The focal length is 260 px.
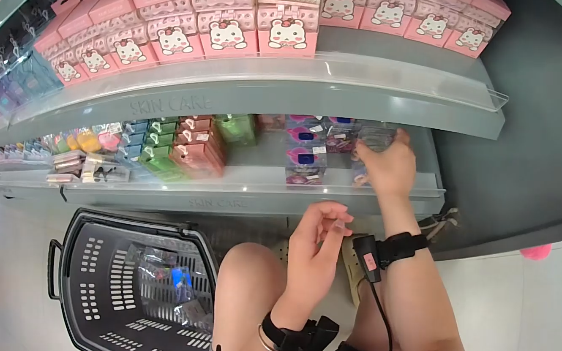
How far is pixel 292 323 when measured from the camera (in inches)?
11.20

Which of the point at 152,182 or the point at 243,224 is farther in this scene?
the point at 243,224

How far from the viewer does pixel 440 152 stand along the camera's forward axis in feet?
1.99

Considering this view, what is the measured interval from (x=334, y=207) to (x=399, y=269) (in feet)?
0.42

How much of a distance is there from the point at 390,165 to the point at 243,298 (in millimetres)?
295

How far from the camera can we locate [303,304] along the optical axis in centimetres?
28.3

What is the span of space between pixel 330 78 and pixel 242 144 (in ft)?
0.97

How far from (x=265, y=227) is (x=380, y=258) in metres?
0.56

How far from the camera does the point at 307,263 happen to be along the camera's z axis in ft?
0.94

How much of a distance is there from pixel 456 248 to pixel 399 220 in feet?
1.19

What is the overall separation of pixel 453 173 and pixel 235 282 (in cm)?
55.2

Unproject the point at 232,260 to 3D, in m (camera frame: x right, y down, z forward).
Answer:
(-0.076, 0.127, 0.377)

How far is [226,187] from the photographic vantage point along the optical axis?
0.53 meters

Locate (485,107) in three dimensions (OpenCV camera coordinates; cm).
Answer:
(30.4, -11.3, 29.5)

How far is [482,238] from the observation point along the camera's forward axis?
0.44 metres

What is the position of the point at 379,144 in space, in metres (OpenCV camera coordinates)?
(0.182, -0.060, 0.458)

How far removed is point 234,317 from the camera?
342 millimetres

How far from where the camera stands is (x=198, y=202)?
1.760 ft

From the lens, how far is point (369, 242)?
35.1cm
